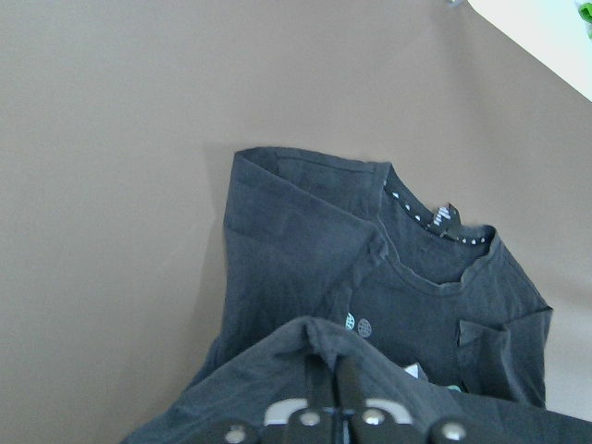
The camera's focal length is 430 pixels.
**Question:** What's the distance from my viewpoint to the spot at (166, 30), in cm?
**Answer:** The z-distance from the camera to the spot at (166, 30) is 38.3 centimeters.

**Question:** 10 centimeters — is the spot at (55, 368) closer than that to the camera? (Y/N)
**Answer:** N

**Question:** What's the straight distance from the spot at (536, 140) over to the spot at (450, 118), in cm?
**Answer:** Between the spot at (536, 140) and the spot at (450, 118), the distance is 19.9 centimeters.

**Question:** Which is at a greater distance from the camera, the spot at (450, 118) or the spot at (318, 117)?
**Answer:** Comparing how far the spot at (450, 118) and the spot at (318, 117) are from the camera, the farther is the spot at (450, 118).

